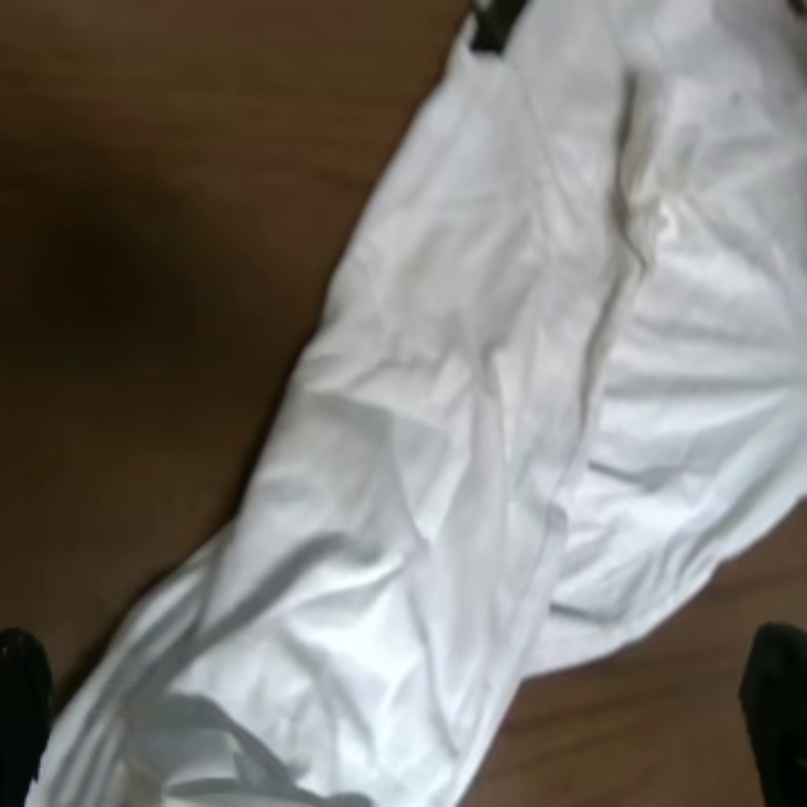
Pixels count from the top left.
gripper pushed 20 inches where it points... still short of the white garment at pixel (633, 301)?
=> no
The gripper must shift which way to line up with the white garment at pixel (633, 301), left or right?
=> Right.
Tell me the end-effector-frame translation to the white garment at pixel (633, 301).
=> Right: 5.3 inches; down: 1.9 inches; forward: 11.9 inches.
